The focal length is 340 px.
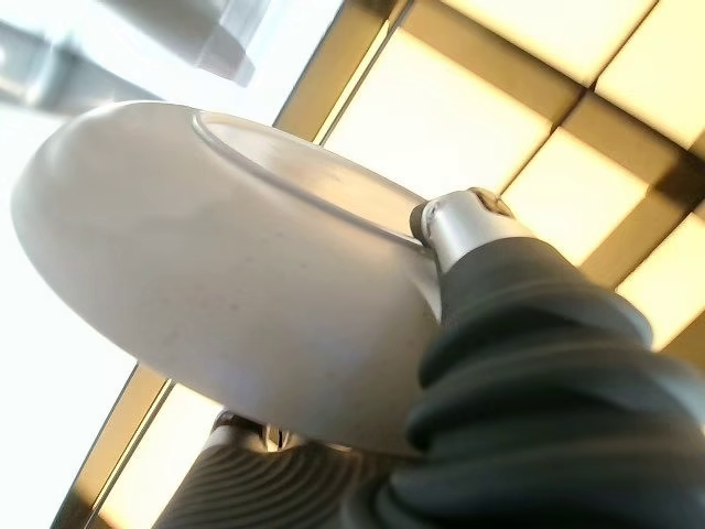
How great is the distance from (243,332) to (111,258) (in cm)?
3.5

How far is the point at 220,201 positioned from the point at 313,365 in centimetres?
4.5

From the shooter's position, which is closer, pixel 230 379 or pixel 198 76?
pixel 230 379

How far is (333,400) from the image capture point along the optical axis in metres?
0.074

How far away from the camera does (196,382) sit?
7.4 centimetres

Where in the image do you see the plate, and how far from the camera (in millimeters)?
[220,276], 76 millimeters

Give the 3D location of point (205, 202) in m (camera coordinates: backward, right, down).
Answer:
(-0.082, -0.033, -0.016)

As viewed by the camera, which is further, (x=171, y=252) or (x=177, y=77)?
(x=177, y=77)

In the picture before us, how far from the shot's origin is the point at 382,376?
7.5 cm

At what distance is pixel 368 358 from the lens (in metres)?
0.075

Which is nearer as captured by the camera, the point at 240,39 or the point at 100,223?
the point at 100,223

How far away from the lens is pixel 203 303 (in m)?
0.075

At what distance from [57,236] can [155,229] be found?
0.91 inches

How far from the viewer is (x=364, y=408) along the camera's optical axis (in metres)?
0.074

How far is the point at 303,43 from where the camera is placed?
1.255 ft

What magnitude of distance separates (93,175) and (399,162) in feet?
1.239

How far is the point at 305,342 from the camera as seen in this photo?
0.074 m

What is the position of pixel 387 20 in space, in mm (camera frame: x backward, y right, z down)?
(-387, 50, -282)
